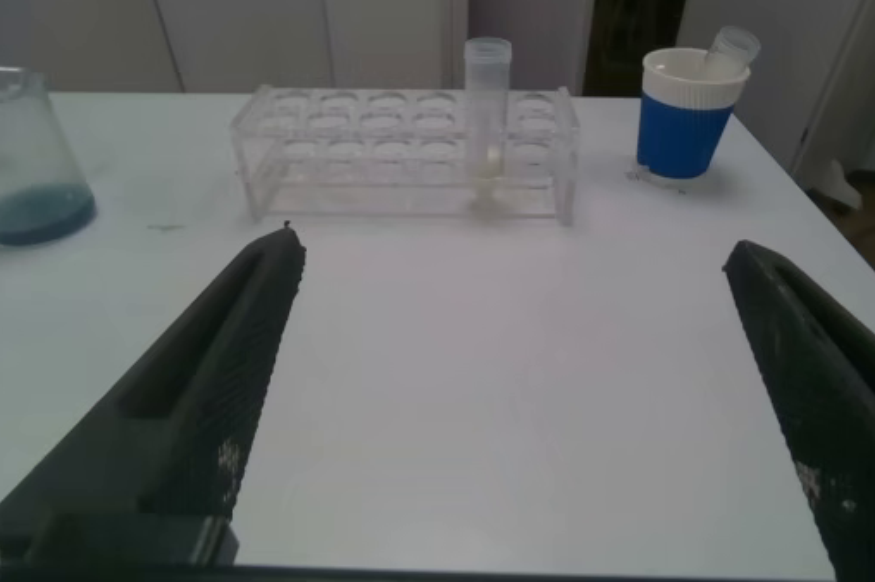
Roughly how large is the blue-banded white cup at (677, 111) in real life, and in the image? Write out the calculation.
Physical size ≈ 10.4 cm
Edge pixels: (651, 174), (703, 50)
Apparent size = √((703 - 651)² + (174 - 50)²) = 134 px
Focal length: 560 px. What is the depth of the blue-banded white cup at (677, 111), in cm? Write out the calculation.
Distance = focal length × physical size / apparent size = 560 × 10.4 / 134 = 43.5 cm
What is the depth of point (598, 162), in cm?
48.9
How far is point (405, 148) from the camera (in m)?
0.391
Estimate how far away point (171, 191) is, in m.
0.446
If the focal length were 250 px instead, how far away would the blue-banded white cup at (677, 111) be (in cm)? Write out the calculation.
Distance = focal length × physical size / apparent size = 250 × 10.4 / 134 = 19.4 cm
